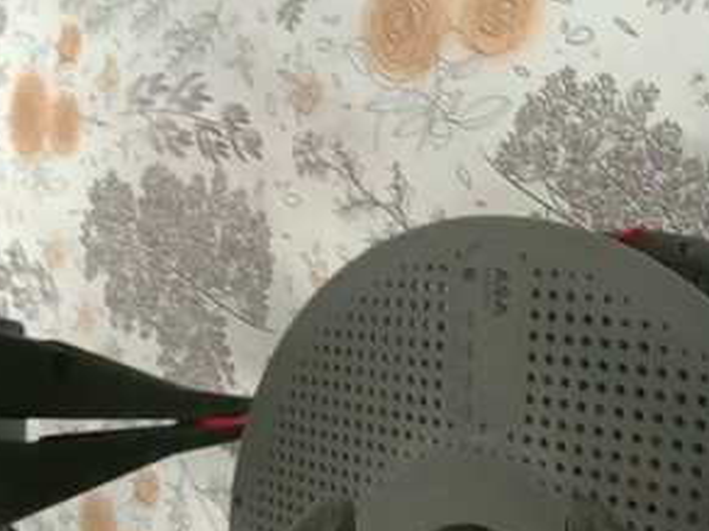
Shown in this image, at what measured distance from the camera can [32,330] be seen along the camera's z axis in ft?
1.77

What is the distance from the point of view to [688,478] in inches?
6.98

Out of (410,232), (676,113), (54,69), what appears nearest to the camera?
(410,232)

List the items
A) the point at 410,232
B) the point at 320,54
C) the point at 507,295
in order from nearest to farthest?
the point at 507,295
the point at 410,232
the point at 320,54

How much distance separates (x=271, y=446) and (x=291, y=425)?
11mm

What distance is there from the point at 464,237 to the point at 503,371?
0.107 feet

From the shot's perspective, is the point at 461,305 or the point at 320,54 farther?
the point at 320,54

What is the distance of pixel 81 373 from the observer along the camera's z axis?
0.917ft

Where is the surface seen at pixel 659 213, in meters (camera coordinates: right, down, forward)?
(0.083, -0.014, 0.258)

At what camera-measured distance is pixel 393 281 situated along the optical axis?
0.785 ft

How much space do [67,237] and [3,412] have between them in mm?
266

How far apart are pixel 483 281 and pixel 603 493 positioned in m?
0.06

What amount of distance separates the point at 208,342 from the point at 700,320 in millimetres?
272

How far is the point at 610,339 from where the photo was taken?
0.629ft

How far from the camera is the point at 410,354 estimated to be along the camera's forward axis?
23.4 centimetres

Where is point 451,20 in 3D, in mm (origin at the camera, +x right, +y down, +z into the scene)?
(32, -77, 317)

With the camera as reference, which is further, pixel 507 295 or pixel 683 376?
pixel 507 295

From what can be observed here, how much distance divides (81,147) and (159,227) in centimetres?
8.2

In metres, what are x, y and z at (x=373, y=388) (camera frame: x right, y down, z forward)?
(0.005, 0.031, 0.243)

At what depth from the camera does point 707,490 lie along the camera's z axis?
0.17m

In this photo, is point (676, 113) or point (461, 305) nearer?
point (461, 305)

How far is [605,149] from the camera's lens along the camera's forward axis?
0.27 m

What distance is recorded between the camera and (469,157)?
0.31 m
